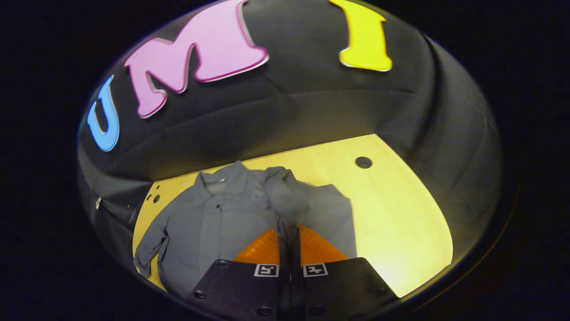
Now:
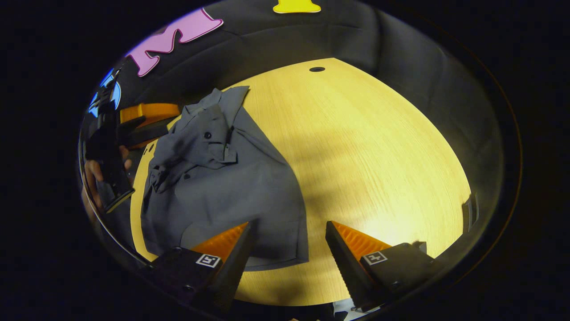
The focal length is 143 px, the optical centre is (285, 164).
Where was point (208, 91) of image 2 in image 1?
[229, 160]
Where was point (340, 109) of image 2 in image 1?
[389, 240]
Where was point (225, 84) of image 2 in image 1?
[250, 156]
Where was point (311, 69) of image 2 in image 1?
[356, 161]
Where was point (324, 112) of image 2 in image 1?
[375, 245]
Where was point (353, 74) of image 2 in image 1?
[401, 174]
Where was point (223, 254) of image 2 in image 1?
on the gripper
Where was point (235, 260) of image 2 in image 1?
on the gripper
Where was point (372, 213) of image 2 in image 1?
out of view
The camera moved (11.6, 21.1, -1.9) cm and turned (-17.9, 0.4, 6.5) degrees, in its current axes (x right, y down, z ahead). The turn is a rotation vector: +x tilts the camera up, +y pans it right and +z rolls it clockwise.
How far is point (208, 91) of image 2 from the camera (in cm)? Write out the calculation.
In image 1: (229, 160)
Lens distortion: too large to triangulate
Depth ≈ 46.5 cm
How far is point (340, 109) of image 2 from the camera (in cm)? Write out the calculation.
In image 1: (389, 240)
Lens distortion: too large to triangulate
Depth ≈ 25.7 cm
